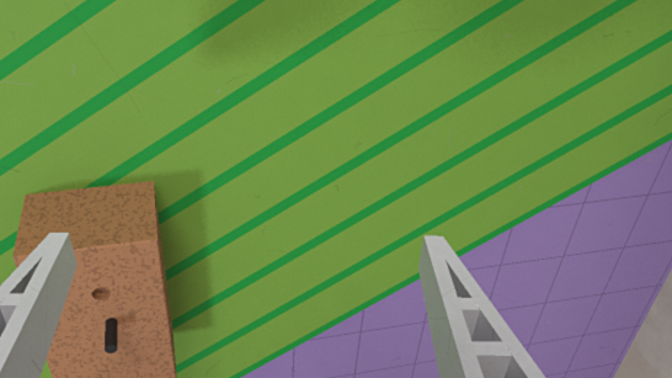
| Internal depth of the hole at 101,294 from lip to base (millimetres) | 4 |
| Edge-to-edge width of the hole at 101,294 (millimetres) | 7 |
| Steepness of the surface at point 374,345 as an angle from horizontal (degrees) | 0 |
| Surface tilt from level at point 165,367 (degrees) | 0 |
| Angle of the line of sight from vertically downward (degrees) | 41 |
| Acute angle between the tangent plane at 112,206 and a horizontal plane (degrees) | 90 |
